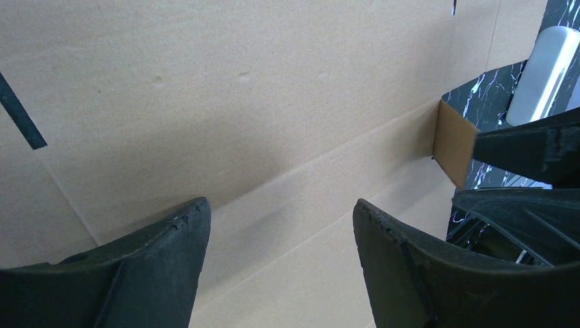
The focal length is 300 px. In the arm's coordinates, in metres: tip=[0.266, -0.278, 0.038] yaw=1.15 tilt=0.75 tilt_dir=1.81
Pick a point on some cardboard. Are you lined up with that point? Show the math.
Cardboard: at (254, 104)
Going straight down, the gripper lands at: (258, 185)
Error right in the image: about 0.000 m
Error up in the image: about 0.046 m
Image right, in the arm's axes = (cos(yaw), sin(yaw)) = (cos(1.15), sin(1.15)) = (0.408, 0.913)
Image up, in the arm's axes = (-sin(yaw), cos(yaw)) = (-0.913, 0.408)
Move = error right * image right + error up * image up = 0.000 * (0.408, 0.913) + 0.046 * (-0.913, 0.408) = (-0.042, 0.019) m
Target = tip + move = (0.266, -0.278) + (-0.042, 0.019) = (0.224, -0.259) m
Length of the move = sqrt((-0.042)^2 + 0.019^2) = 0.046 m
Lined up (within 0.02 m)? 0.046 >= 0.02, so no
